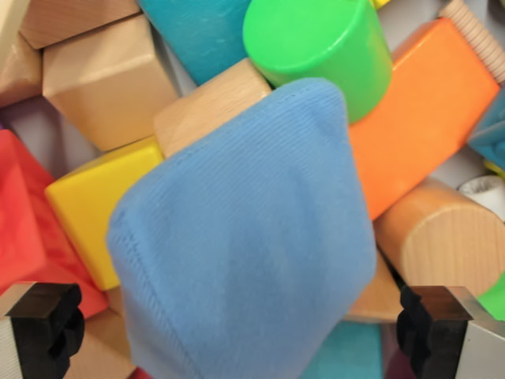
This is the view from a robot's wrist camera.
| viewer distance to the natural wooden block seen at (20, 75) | 6.0 inches |
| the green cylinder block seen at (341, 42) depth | 4.8 inches |
